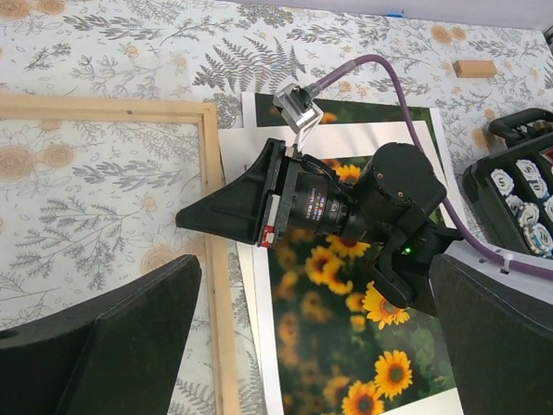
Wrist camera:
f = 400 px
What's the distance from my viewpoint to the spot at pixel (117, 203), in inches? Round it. Roughly 17 inches from the viewpoint.
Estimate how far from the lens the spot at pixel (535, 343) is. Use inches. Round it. Its depth is about 3 inches.
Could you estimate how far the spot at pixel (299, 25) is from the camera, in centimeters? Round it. Its depth is about 59 centimeters.
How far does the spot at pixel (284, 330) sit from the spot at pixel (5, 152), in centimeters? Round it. Looks like 34 centimeters.
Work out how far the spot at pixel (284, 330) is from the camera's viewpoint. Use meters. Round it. The camera is 0.43 meters from the spot at pixel (284, 330).
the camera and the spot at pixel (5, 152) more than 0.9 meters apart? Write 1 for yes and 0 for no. 0
